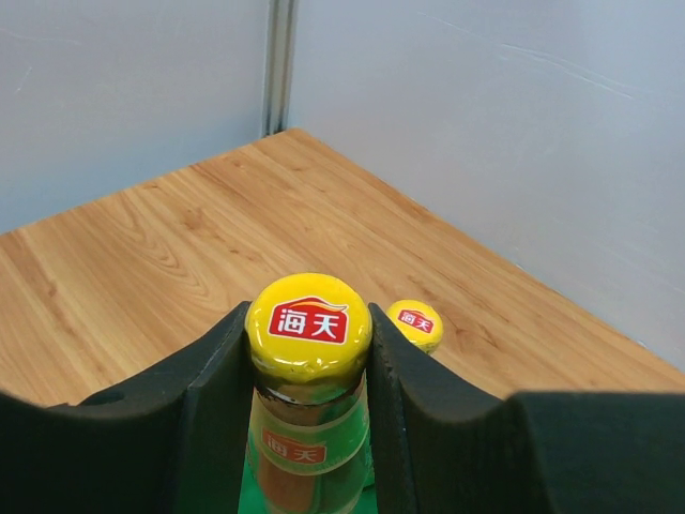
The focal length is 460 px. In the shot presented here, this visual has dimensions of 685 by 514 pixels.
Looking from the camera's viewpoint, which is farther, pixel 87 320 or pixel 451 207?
pixel 451 207

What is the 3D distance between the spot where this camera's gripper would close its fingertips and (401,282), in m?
0.404

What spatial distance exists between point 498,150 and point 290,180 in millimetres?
280

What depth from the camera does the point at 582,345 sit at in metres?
0.521

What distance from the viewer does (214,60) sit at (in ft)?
2.073

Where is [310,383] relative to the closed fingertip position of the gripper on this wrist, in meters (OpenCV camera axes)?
(0.003, 0.012, -0.038)

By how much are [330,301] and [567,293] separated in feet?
1.743

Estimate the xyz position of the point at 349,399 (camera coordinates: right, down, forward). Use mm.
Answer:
(2, 38, 123)

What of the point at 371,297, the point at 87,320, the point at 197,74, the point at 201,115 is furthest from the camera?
the point at 201,115

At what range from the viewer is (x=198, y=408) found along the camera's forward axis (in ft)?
0.255

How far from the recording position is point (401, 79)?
59.7 cm

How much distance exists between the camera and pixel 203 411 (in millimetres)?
81

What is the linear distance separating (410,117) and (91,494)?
24.14 inches

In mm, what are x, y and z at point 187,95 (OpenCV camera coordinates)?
(-216, -224, 631)

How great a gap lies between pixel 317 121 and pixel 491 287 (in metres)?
0.376

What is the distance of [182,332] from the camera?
1.456 ft

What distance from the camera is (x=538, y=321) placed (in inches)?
21.06

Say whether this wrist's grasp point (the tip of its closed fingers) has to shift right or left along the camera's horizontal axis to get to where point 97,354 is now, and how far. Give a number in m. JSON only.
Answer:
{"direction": "left", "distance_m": 0.212}

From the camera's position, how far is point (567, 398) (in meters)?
0.034

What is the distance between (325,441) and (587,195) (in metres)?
0.478

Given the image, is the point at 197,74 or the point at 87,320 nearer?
the point at 87,320

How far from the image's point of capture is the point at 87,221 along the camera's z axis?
1.741 feet

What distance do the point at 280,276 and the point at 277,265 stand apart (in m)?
0.019

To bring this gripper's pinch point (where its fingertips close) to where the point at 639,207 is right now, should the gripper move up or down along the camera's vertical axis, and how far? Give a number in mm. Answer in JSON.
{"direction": "up", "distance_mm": 70}

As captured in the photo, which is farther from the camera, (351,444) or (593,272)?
(593,272)

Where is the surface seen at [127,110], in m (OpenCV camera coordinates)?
(-0.275, -0.187, 0.576)

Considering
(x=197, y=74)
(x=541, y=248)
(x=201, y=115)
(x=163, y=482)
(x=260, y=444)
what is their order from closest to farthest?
1. (x=163, y=482)
2. (x=260, y=444)
3. (x=541, y=248)
4. (x=197, y=74)
5. (x=201, y=115)
